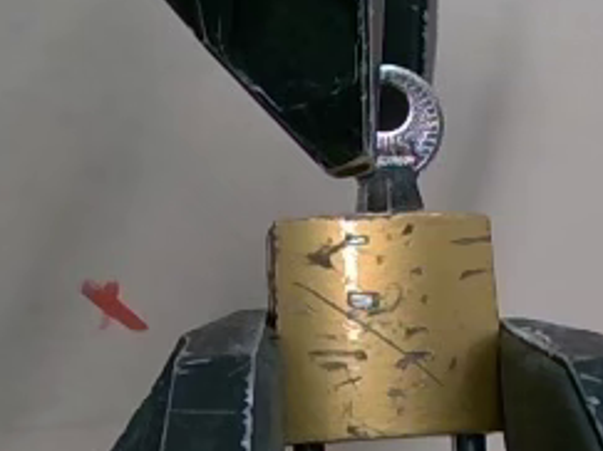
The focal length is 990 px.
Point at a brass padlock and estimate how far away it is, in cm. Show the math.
Pixel: (385, 301)
Opposite edges: (378, 216), (392, 436)
Apparent span = √((392 - 378)² + (436 - 216)²) = 220 px
Physical span ≈ 2.1 cm
Distance = focal length · physical span / apparent span = 990 · 2.1 / 220 = 9.4 cm
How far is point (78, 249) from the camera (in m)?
0.205
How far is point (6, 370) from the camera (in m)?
0.185
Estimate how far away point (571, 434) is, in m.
0.079
